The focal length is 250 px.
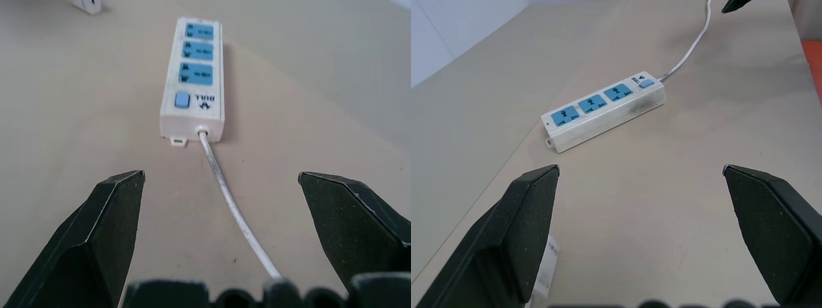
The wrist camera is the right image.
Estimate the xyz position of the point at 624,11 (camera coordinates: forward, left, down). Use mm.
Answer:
(623, -19, -357)

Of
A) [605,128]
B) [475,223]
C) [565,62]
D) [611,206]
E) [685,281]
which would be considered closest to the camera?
[475,223]

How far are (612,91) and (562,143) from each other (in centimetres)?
10.5

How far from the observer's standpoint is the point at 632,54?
18.29 inches

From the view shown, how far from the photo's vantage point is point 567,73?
46.2 centimetres

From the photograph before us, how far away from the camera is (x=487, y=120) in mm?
408

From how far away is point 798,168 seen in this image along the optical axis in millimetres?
256

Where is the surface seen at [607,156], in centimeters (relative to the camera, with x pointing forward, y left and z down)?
(31.1, 1.1, 0.2)

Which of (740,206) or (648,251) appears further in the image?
(648,251)

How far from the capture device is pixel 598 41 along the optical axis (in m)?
0.536

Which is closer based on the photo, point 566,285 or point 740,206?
point 740,206

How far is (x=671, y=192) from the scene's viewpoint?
0.863ft

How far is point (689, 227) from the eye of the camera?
0.235 metres

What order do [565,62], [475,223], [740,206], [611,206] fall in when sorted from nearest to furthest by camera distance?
[475,223]
[740,206]
[611,206]
[565,62]

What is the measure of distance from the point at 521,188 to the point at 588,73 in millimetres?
408

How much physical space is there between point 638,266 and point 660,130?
0.172m

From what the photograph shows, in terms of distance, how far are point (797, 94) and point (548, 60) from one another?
435 millimetres

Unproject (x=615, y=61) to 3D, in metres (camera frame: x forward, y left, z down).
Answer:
(0.462, 0.003, -0.172)

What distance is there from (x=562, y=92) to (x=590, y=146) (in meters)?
0.144

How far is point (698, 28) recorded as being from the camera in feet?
1.608

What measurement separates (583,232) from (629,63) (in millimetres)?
312

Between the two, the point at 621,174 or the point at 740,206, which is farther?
the point at 621,174

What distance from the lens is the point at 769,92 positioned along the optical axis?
1.110 ft
